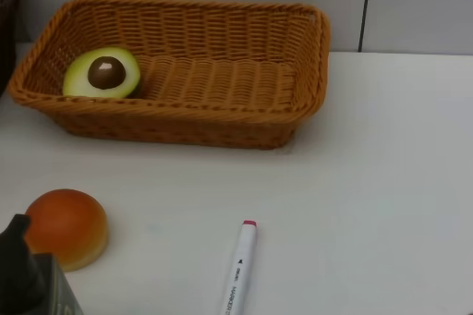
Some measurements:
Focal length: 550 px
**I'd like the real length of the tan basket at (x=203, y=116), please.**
Estimated 29.9 cm.

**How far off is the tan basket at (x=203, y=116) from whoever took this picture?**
Close to 49.4 cm.

